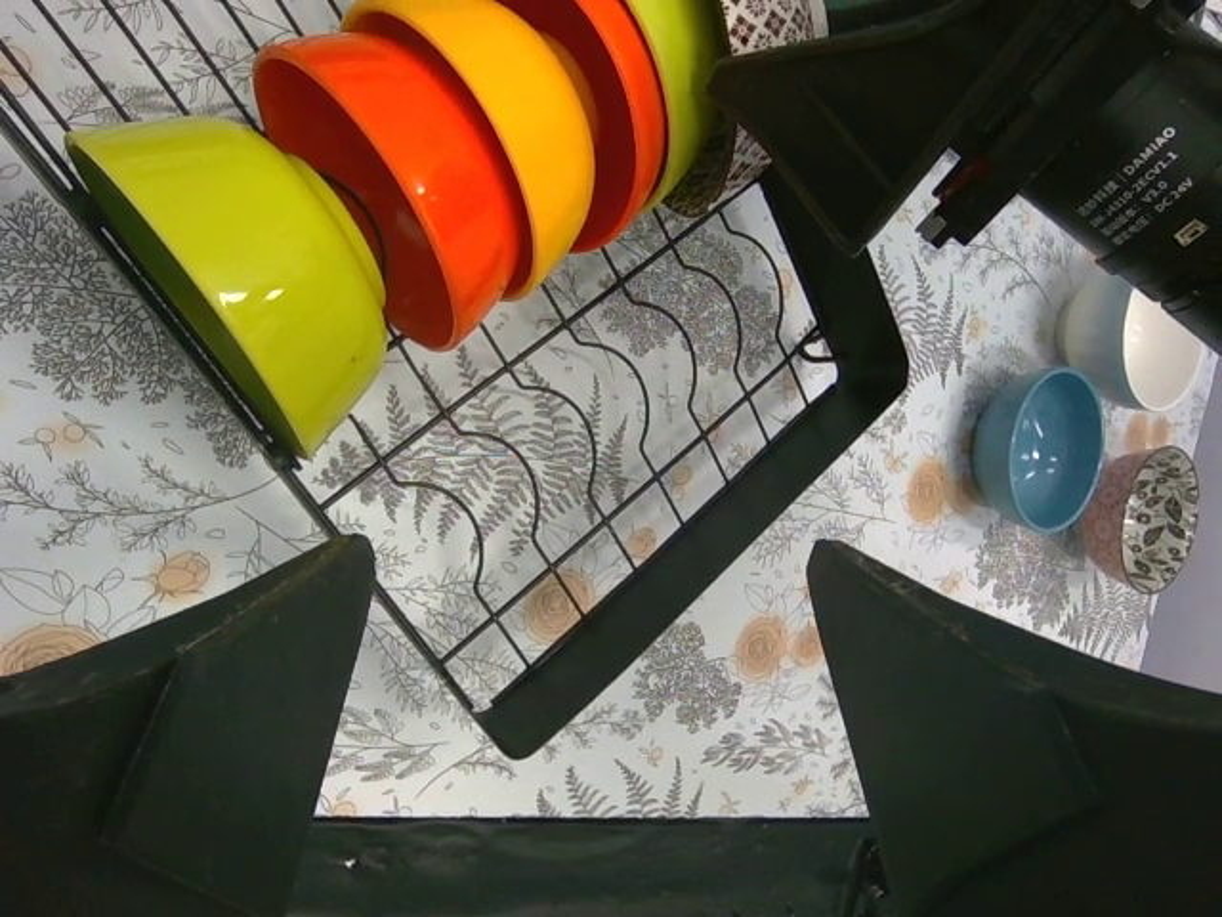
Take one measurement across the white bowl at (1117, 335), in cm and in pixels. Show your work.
Real size ~ 11.4 cm
Opposite edges: (1075, 297), (1183, 397)
Apparent size = sqrt((1183 - 1075)**2 + (397 - 297)**2) = 147 px
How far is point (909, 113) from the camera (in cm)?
20.9
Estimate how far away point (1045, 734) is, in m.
0.072
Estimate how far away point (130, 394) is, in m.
0.286
